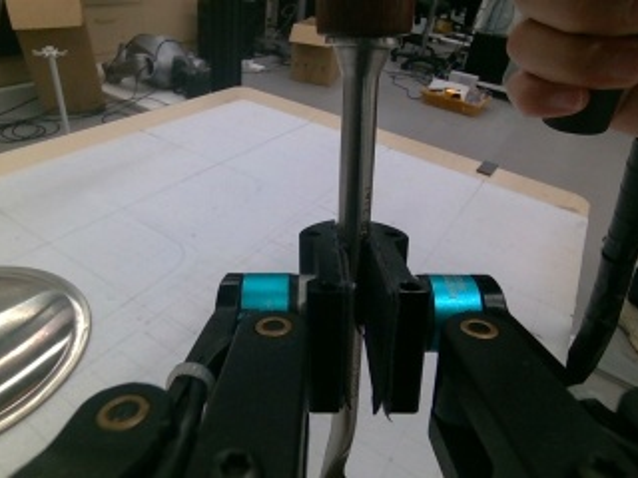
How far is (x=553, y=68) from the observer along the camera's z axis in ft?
0.491

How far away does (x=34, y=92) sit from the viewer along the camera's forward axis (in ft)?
7.211

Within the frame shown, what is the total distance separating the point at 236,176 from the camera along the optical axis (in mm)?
468

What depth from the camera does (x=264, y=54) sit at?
3485 mm

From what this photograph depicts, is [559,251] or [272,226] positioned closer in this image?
[272,226]

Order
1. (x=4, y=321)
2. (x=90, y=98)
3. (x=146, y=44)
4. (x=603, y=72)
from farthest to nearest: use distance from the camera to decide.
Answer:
(x=146, y=44)
(x=90, y=98)
(x=4, y=321)
(x=603, y=72)

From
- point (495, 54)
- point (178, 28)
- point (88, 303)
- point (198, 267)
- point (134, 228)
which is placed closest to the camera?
point (88, 303)

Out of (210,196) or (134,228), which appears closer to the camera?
(134,228)

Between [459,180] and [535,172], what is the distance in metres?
1.886

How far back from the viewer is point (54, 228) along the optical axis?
14.05 inches

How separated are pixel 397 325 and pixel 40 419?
9.22 inches

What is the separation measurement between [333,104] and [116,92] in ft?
4.123

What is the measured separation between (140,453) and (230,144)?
0.511m

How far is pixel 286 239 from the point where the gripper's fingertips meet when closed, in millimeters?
273

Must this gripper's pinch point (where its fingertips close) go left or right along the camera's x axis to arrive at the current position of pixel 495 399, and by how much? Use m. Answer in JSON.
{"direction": "right", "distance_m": 0.017}

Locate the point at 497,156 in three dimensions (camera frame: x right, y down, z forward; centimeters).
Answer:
(92.3, -42.9, 226.5)

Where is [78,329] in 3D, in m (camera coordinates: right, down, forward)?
(-0.153, 0.058, 0.271)

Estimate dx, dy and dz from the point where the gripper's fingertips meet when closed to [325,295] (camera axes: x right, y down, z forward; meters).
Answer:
(-0.005, 0.003, -0.035)

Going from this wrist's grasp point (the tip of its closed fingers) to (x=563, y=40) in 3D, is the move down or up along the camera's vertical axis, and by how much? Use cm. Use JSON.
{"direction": "up", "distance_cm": 7.3}

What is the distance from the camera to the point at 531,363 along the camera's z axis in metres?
0.064

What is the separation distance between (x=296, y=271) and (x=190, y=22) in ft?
10.571

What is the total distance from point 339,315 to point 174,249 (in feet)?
0.985

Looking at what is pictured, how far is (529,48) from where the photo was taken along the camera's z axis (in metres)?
0.152

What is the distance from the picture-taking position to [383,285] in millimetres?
81

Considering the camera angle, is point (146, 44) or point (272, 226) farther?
point (146, 44)

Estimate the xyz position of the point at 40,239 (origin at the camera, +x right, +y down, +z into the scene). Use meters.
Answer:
(-0.225, 0.001, 0.342)

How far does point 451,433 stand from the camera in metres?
0.074
